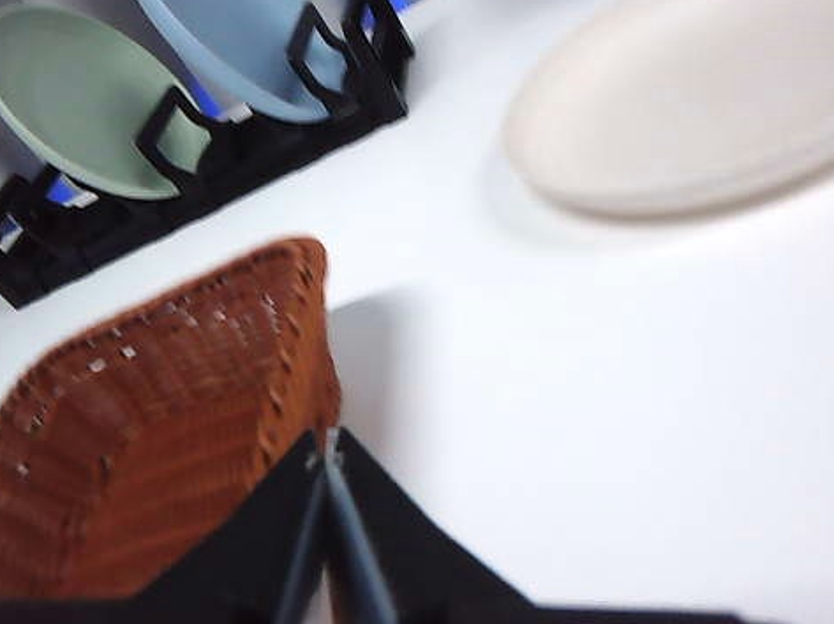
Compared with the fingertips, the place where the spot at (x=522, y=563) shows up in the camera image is lower.
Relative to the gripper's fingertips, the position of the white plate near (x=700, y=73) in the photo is higher.
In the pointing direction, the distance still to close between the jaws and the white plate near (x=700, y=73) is 297 mm.
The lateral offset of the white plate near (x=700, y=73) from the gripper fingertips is 188 mm right.
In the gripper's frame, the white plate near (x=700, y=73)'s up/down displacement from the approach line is 33 mm up.
